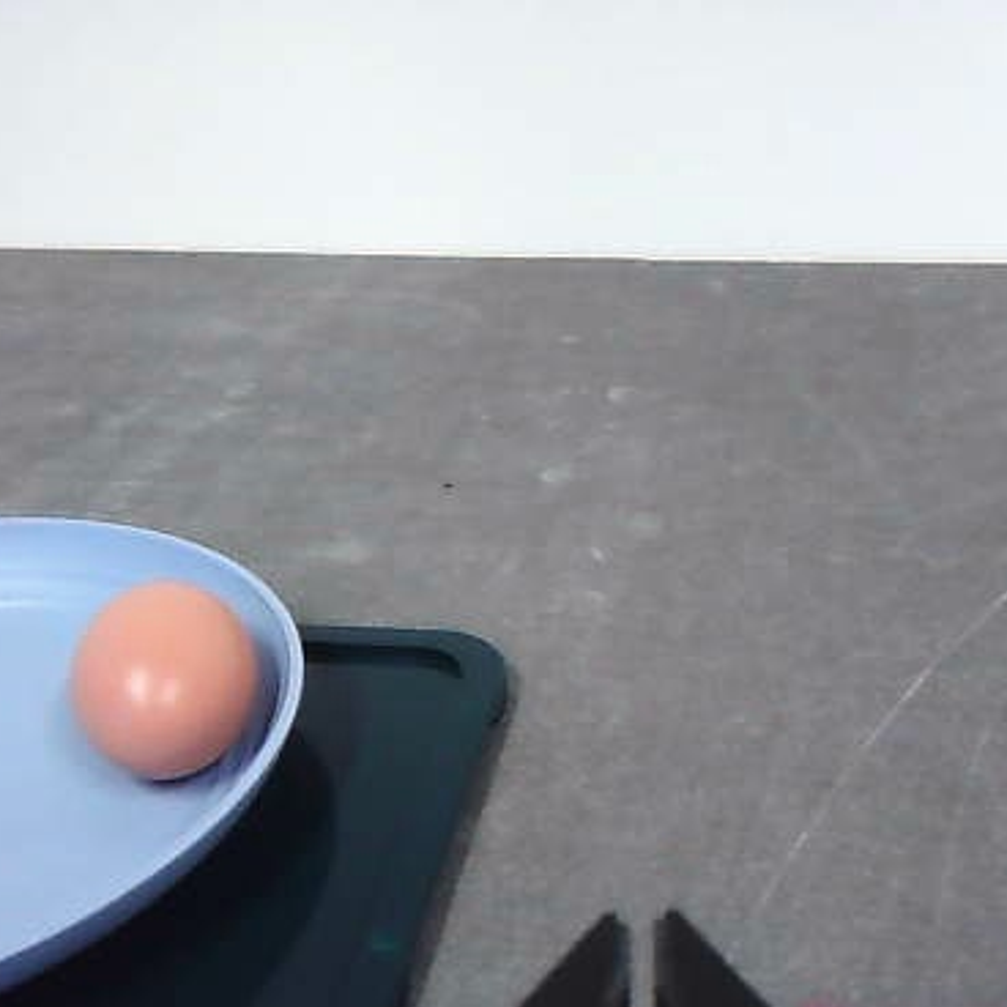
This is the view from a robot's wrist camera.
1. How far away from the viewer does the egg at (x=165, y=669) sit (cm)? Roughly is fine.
Roughly 29 centimetres.
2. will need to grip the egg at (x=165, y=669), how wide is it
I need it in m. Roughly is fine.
Probably around 0.04 metres.
